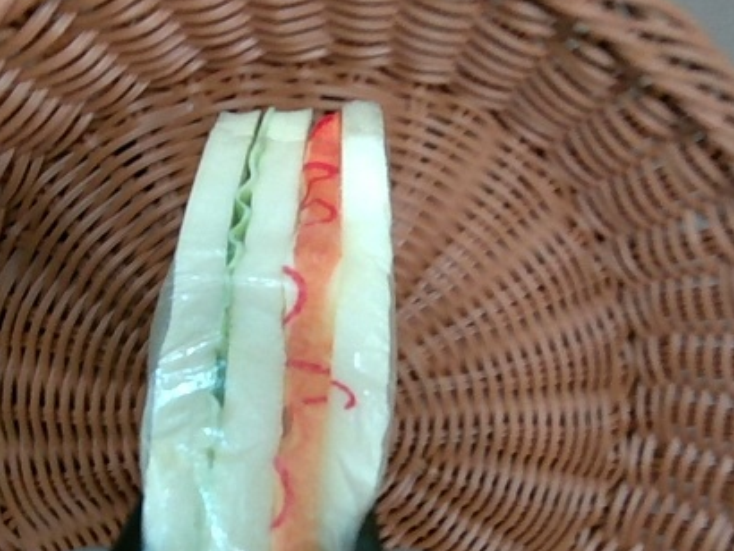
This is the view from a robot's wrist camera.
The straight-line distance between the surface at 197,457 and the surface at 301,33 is 0.120 m.
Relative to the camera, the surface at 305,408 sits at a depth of 0.140 m.
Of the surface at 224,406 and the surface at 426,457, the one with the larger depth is the surface at 426,457.
